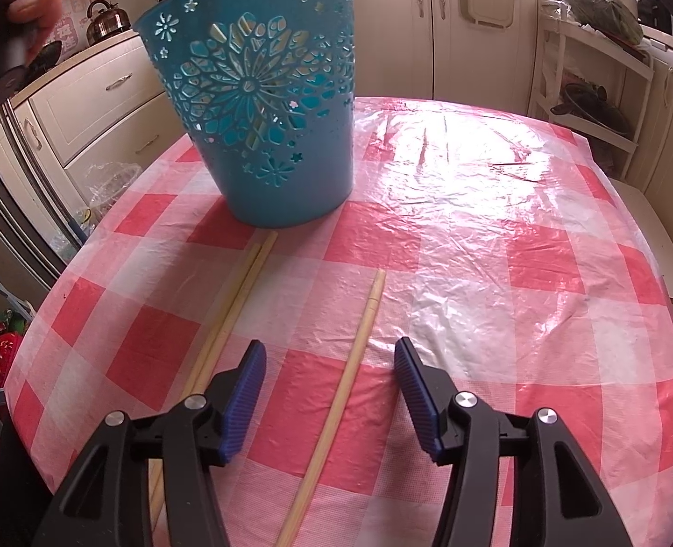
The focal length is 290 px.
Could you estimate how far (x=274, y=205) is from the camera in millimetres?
173

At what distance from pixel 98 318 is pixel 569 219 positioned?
1.178 ft

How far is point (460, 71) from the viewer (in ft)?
2.465

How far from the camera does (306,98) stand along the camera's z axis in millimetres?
124

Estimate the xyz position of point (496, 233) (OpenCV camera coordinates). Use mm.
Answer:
(103, -26, 164)

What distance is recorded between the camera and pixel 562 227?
0.521 ft

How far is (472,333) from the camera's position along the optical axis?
12.6 centimetres

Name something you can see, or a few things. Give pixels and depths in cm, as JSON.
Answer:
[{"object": "basket", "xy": [256, 98], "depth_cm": 11.4}, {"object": "single chopstick", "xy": [355, 360], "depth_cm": 12.7}, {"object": "red-and-white checked table", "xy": [494, 242], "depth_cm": 15.9}]

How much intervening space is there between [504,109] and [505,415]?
1.118 meters

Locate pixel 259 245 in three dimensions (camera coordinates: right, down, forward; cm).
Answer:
(-5.0, -1.9, 18.2)

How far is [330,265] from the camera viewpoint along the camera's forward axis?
164 millimetres

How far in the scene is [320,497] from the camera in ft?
0.290

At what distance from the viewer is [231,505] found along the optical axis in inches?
3.37

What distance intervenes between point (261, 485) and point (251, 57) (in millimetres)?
183

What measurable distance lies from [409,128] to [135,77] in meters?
1.237

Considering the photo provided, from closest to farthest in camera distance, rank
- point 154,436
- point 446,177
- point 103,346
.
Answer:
point 154,436 → point 103,346 → point 446,177

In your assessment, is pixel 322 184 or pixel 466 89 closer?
pixel 322 184

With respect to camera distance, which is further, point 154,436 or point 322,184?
point 322,184
